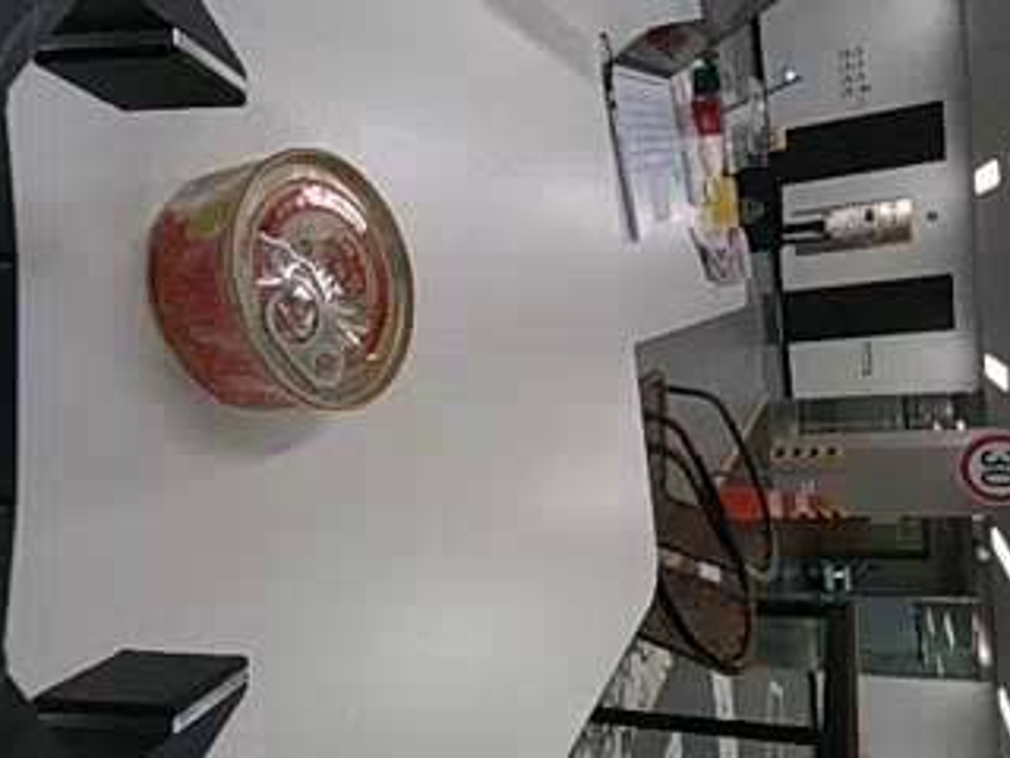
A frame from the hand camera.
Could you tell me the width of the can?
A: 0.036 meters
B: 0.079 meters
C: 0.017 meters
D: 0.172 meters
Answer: B
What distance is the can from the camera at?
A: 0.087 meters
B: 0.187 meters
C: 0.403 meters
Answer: B
